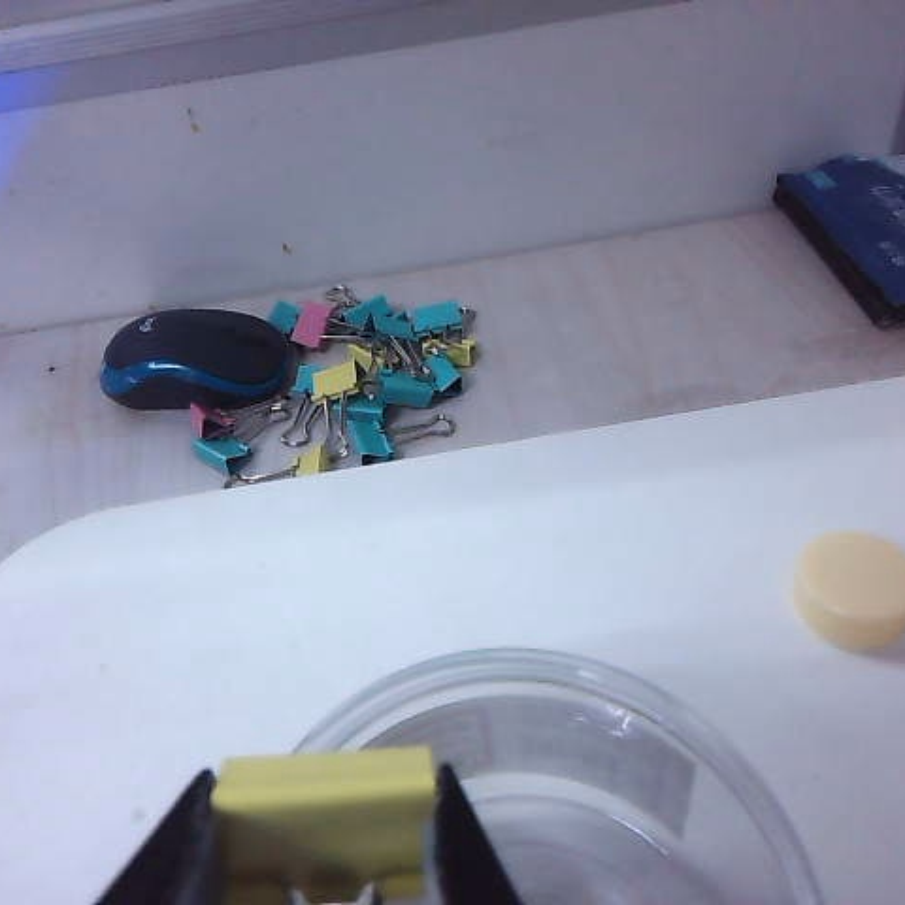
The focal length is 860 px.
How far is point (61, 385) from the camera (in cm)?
47.5
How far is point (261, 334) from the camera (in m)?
0.445
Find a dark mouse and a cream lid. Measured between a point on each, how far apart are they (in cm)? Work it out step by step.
Dark mouse: pixel (197, 355), depth ≈ 42.6 cm
Cream lid: pixel (860, 592), depth ≈ 23.6 cm
Gap across the image ≈ 24.5 cm
Depth gap = 42.6 - 23.6 = 19.0 cm
Straight-line distance = sqrt(gap across the image^2 + depth gap^2) = sqrt(24.5^2 + 19.0^2) = 31.0 cm
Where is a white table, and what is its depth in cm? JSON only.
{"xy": [366, 564], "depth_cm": 28.0}
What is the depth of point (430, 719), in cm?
20.1
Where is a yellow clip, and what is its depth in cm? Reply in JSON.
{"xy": [327, 800], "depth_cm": 9.5}
